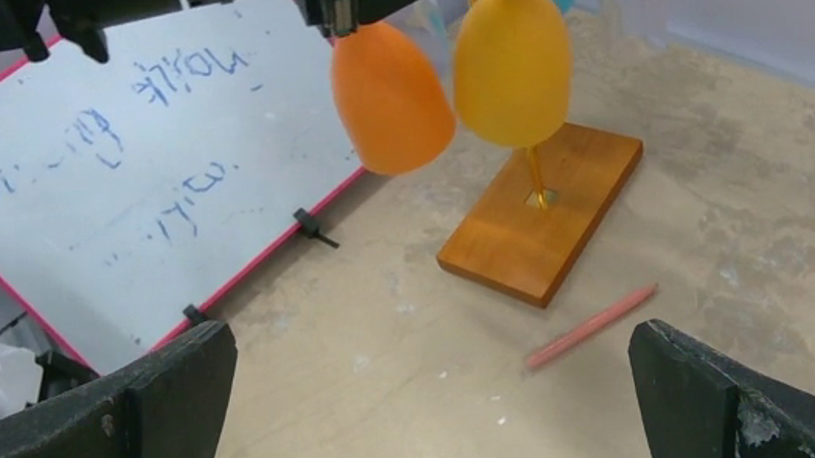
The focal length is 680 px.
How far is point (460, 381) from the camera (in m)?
0.60
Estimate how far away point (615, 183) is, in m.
0.66
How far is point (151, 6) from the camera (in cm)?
31.0
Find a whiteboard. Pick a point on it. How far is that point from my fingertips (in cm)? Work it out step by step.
Where the fingertips would meet: pixel (430, 333), depth ~ 15.0 cm
Whiteboard: pixel (117, 176), depth ~ 67.3 cm
Ahead = object depth - fingertip depth = 67.3 - 15.0 = 52.3 cm
Right of the fingertips ~ -32.0 cm
Down from the fingertips ~ -10.3 cm
Distance = sqrt(ahead**2 + right**2 + down**2) = sqrt(52.3**2 + (-32.0)**2 + (-10.3)**2) = 62.2 cm
